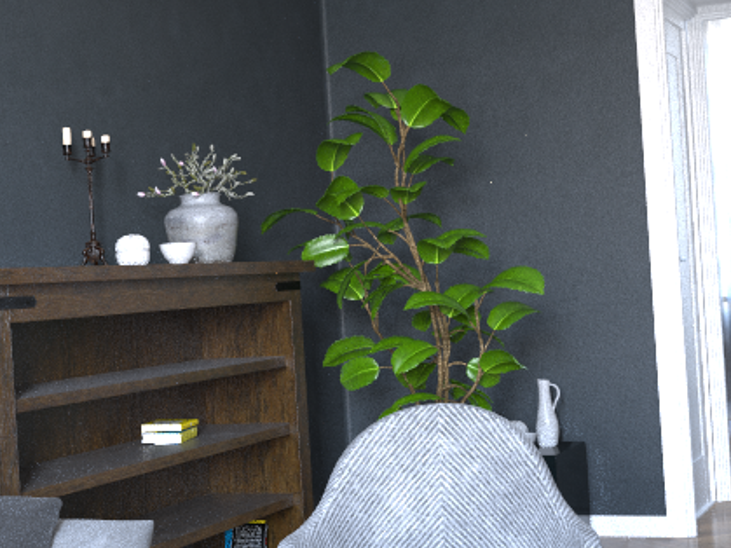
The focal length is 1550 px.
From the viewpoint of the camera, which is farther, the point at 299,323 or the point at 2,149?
the point at 299,323

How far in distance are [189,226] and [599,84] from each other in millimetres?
2149

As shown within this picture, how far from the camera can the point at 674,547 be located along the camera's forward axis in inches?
237

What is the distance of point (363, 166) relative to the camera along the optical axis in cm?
673

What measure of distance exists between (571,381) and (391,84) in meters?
1.47

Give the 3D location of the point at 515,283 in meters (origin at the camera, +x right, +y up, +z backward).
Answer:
(0.49, -0.03, -5.12)

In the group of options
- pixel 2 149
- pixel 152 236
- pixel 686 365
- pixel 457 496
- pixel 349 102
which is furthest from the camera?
pixel 349 102

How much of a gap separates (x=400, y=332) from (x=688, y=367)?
125 centimetres

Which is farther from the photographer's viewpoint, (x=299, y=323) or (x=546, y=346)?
(x=546, y=346)

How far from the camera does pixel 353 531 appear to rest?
3.28 metres

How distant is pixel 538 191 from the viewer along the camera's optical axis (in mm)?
6448

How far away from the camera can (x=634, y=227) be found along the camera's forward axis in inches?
248

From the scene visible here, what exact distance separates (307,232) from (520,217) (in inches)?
34.9

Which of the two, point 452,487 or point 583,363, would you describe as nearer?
point 452,487

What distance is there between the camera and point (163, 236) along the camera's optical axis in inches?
210

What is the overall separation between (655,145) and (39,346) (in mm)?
2818

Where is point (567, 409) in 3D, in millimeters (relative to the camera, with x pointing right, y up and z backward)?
(826, -555, -6423)

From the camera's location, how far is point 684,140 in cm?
698

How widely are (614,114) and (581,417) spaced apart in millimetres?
1241

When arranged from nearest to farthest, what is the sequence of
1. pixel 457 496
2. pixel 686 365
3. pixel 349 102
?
pixel 457 496 < pixel 686 365 < pixel 349 102

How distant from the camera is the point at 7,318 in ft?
12.2

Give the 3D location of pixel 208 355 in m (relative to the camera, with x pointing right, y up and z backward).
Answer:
(-0.56, -0.29, -5.46)

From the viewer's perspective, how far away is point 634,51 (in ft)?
20.7
